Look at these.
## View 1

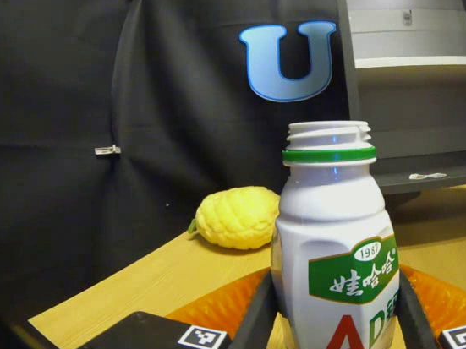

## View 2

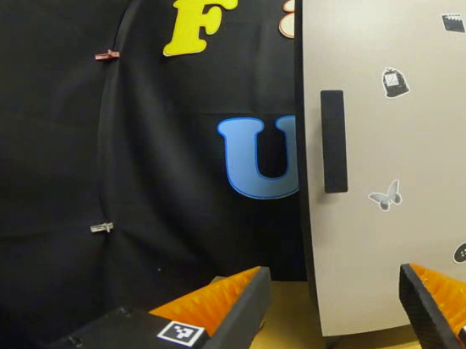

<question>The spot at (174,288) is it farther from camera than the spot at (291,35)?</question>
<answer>yes</answer>
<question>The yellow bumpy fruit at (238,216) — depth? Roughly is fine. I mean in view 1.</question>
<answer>~484mm</answer>
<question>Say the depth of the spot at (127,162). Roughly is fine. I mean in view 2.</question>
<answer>~1005mm</answer>
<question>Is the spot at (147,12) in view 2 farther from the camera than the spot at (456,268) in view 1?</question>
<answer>yes</answer>
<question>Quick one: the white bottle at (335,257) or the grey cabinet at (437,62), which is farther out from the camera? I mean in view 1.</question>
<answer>the grey cabinet</answer>
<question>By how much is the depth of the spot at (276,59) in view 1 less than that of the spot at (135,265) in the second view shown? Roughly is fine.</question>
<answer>257mm</answer>
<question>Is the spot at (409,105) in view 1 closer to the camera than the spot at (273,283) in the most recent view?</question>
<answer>yes</answer>
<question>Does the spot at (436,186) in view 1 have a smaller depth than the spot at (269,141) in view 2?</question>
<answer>yes</answer>
